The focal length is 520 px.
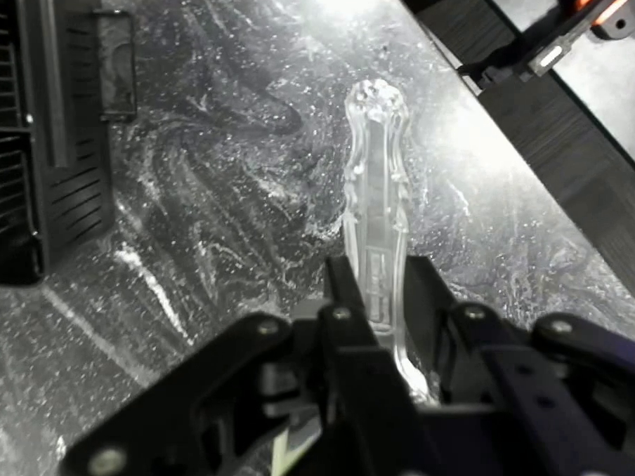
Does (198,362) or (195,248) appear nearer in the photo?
(198,362)

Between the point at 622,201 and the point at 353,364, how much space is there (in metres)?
1.49

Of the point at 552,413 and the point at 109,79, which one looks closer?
the point at 552,413

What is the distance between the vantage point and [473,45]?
4.047 ft

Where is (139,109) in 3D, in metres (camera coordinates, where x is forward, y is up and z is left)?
(0.386, 0.099, 0.136)

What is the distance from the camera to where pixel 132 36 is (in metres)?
0.37

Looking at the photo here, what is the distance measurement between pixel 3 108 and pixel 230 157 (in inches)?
6.25

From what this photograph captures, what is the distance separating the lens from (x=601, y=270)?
1.448ft

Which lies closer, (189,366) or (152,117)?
(189,366)

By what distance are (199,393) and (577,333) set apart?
0.278 feet

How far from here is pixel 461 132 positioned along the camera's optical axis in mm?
402

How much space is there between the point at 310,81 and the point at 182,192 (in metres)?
0.13

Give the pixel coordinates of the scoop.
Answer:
(376,170)

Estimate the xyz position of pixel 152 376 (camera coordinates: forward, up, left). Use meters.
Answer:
(0.453, -0.124, 0.148)

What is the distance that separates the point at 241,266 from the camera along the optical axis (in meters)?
0.43

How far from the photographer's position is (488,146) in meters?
0.41

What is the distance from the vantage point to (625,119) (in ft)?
1.64

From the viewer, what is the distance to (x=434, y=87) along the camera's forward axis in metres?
0.39
